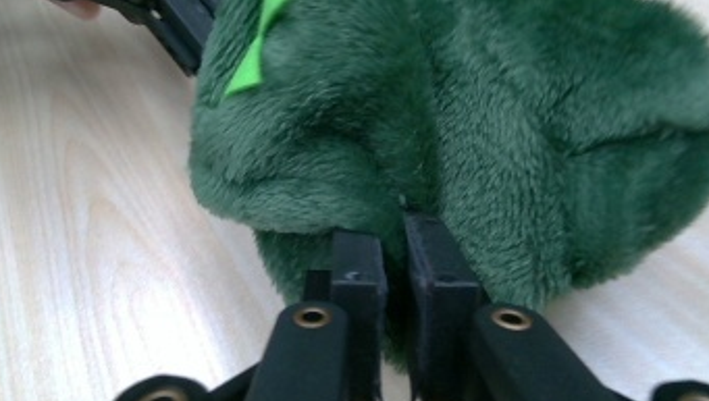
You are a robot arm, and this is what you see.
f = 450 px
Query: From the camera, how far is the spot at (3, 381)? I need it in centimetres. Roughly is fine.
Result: 15
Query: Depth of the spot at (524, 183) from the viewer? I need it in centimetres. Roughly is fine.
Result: 10
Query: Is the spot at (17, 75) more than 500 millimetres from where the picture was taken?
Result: Nope
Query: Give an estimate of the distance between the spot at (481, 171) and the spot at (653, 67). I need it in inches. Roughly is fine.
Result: 2
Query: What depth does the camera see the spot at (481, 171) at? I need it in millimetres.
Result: 105
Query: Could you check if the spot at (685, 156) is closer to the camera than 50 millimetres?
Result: Nope
